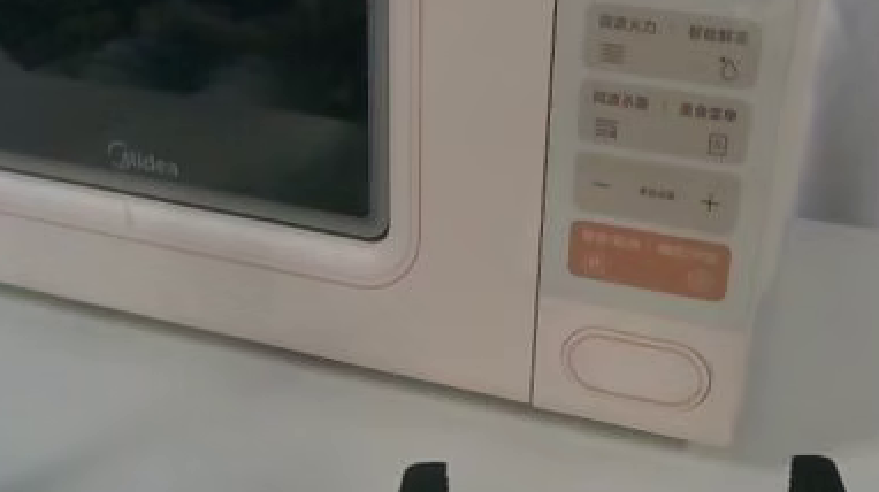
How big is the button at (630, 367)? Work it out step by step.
Real span ≈ 5.8 cm
Edges: (561, 354), (710, 383)
Apparent span = √((710 − 561)² + (383 − 354)²) = 152 px
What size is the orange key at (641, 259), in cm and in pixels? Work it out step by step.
Real span ≈ 5.8 cm
Edges: (570, 246), (728, 275)
Apparent span = √((728 − 570)² + (275 − 246)²) = 161 px
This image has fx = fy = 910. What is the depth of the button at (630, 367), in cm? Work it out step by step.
Depth = focal length × real span / apparent span = 910 × 5.8 / 152 = 34.7 cm
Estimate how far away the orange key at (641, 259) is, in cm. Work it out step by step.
Depth = focal length × real span / apparent span = 910 × 5.8 / 161 = 32.8 cm
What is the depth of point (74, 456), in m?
0.34
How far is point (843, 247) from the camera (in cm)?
55.5
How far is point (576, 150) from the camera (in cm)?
31.9
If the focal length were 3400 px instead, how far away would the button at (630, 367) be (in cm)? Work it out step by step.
Depth = focal length × real span / apparent span = 3400 × 5.8 / 152 = 129.7 cm
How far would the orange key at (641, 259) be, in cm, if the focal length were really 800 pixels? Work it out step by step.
Depth = focal length × real span / apparent span = 800 × 5.8 / 161 = 28.8 cm
